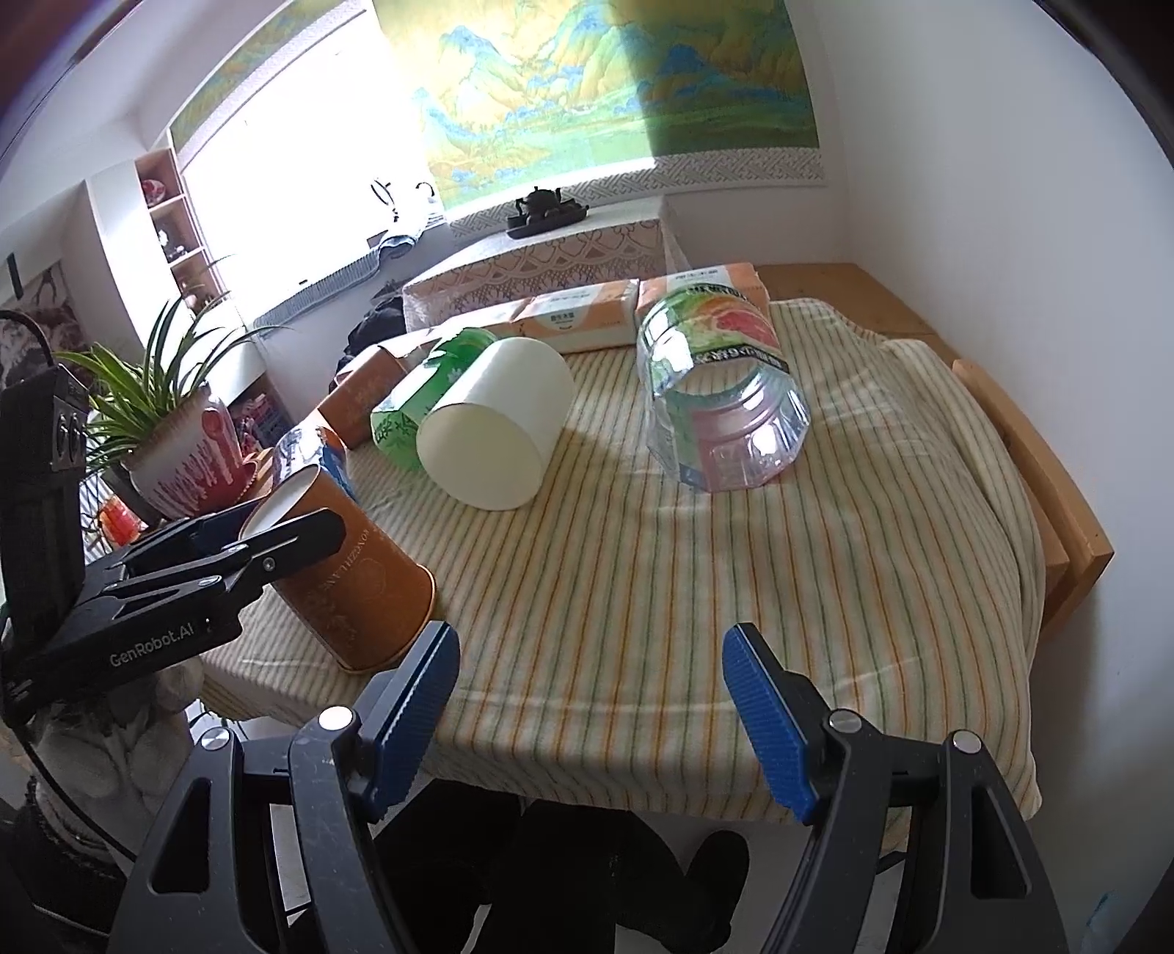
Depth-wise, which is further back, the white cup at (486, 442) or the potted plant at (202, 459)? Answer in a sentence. Depth comparison of the white cup at (486, 442) and the potted plant at (202, 459): the farther is the potted plant.
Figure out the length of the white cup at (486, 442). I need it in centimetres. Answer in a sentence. The true length of the white cup at (486, 442), not its pixel size, is 10.9 centimetres.
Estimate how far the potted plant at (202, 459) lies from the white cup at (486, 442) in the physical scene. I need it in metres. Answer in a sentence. The straight-line distance between the white cup at (486, 442) and the potted plant at (202, 459) is 0.406 metres.
